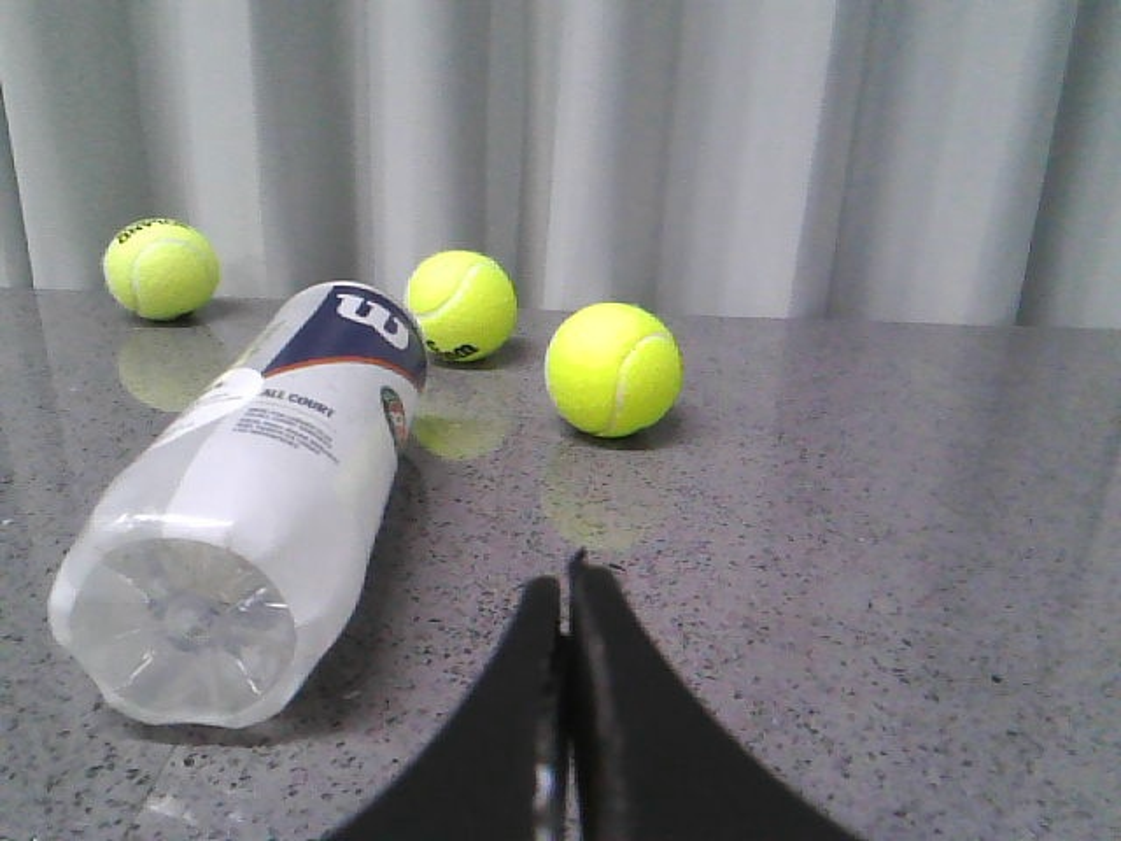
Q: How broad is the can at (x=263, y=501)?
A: I'd estimate 7.4 cm.
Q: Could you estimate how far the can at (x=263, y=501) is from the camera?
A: It's 22.7 cm away.
